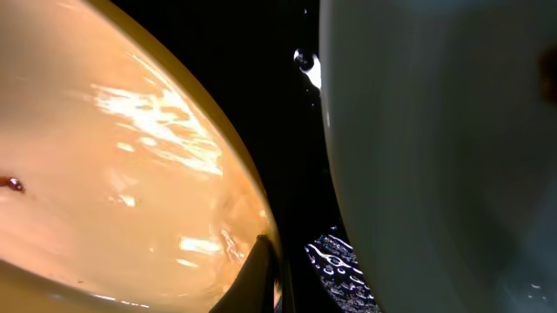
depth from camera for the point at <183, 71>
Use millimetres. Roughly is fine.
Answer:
95 mm
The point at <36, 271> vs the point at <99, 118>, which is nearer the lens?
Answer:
The point at <99, 118>
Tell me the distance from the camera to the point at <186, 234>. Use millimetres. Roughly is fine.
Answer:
126 mm
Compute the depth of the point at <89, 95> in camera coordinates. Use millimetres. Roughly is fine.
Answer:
106 mm
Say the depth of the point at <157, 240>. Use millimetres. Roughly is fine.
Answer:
132 mm
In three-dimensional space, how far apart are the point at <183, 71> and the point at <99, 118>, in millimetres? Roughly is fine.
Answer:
43 mm
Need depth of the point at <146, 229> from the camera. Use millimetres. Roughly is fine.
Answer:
130 mm
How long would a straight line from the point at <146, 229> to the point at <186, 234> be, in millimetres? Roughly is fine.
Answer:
20 mm
